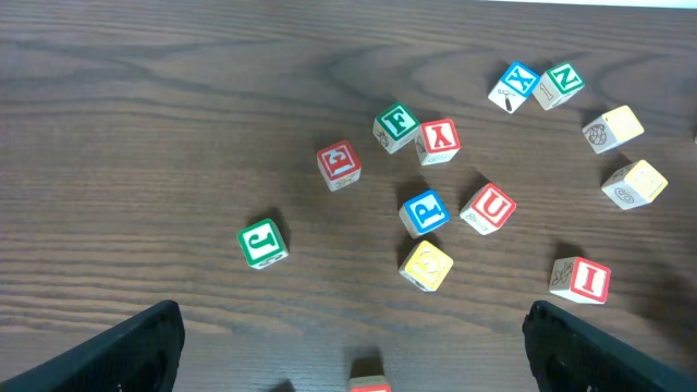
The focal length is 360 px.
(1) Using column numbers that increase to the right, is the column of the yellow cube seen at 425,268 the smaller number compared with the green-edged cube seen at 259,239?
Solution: no
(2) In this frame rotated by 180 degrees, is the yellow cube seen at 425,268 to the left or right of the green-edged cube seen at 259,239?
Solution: left
